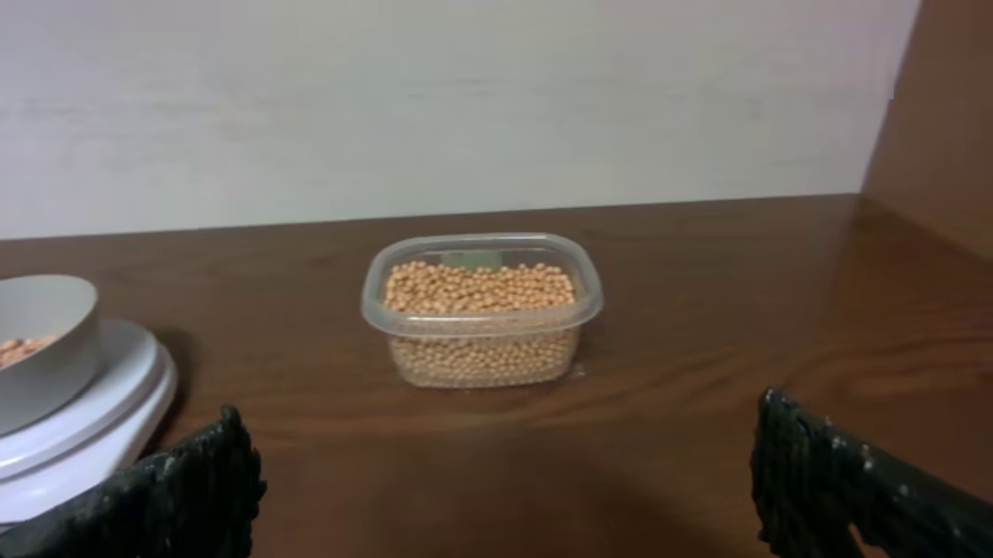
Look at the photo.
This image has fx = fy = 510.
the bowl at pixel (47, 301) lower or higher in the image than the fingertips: higher
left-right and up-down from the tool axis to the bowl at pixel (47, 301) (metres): left: 0.302 / down: 0.084
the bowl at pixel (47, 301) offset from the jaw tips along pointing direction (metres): 0.225
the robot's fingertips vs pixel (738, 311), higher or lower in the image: lower
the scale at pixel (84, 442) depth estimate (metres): 0.288
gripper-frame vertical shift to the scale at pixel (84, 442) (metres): down: 0.136
